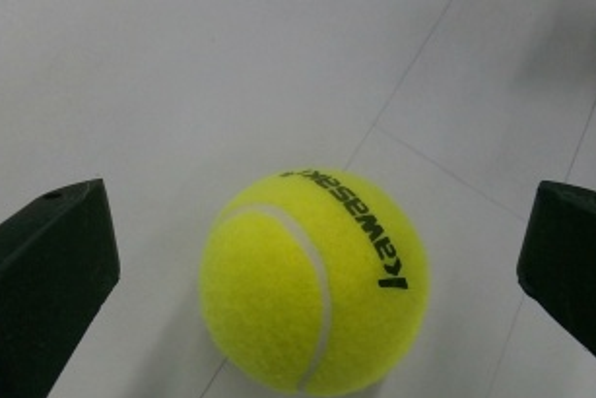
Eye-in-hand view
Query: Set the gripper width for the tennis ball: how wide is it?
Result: 2.4 inches
